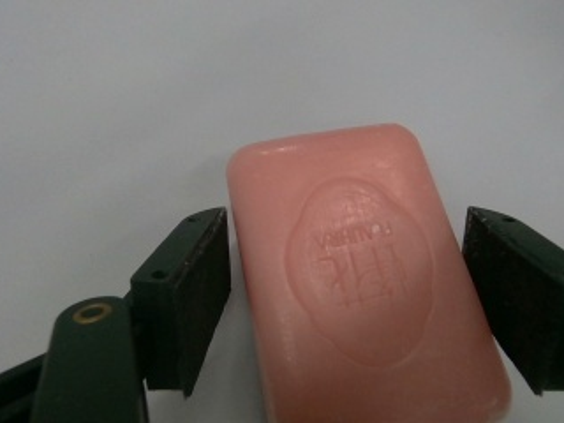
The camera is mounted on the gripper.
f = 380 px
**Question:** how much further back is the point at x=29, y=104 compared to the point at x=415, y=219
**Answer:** 4.6cm

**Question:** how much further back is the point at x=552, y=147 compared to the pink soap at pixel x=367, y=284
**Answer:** 4.5cm

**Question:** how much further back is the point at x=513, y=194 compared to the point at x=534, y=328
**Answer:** 5.6cm

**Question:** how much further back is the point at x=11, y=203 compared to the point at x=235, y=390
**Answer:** 2.0cm

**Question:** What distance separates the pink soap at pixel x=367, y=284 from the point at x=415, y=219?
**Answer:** 2.0cm

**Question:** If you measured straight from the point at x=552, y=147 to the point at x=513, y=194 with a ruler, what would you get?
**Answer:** 2.6cm

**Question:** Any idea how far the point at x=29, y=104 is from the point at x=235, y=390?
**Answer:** 11.6cm

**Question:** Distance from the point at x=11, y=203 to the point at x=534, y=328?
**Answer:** 14.1cm

